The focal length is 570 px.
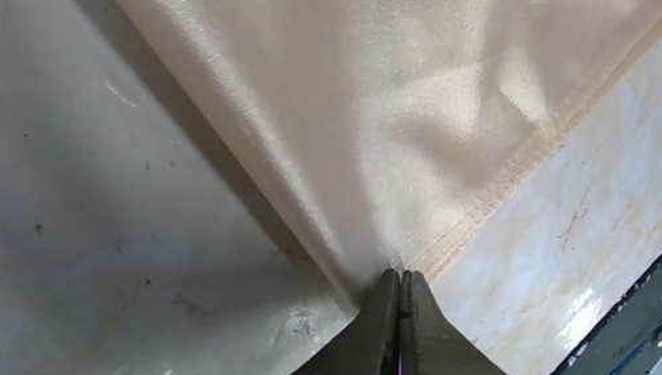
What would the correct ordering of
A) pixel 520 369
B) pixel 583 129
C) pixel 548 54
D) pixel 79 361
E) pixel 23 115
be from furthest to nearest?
pixel 520 369 → pixel 583 129 → pixel 548 54 → pixel 79 361 → pixel 23 115

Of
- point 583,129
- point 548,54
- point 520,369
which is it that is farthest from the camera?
point 520,369

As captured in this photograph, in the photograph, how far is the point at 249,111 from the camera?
0.353ft

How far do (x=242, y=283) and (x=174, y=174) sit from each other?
0.031 metres

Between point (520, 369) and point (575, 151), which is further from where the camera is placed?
point (520, 369)

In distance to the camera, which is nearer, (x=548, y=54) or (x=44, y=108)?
(x=44, y=108)

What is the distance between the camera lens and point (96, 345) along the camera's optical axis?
108 mm

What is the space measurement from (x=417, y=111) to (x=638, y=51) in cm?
11.1

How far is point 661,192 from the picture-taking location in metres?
0.271

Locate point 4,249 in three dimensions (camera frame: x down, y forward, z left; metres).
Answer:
(0.010, 0.092, 0.049)

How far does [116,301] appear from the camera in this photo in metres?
0.107

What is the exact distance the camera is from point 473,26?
13.6 centimetres

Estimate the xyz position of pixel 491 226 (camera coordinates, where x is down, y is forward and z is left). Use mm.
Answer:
(13, 178, -52)

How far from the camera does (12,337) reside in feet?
0.322

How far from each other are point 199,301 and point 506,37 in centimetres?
9.9

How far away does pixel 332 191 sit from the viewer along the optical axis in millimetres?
128

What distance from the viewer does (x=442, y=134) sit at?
0.144 metres

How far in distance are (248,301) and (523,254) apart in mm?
115

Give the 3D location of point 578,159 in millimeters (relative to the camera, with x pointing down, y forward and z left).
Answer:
(-10, 199, -91)

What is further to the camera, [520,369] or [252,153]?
[520,369]

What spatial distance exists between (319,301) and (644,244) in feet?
0.723

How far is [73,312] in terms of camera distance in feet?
0.338

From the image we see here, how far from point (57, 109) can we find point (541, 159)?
140 millimetres
